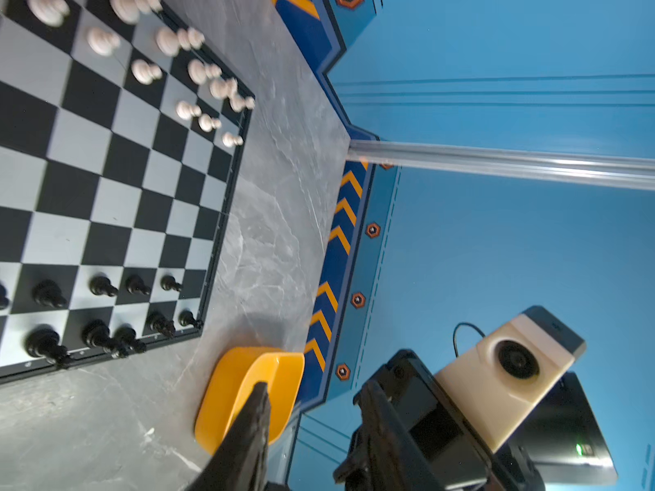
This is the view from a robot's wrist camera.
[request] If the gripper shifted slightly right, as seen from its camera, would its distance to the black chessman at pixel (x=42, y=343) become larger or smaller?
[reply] Larger.
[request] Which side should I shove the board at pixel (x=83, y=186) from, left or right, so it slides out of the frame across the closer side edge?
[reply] Right.
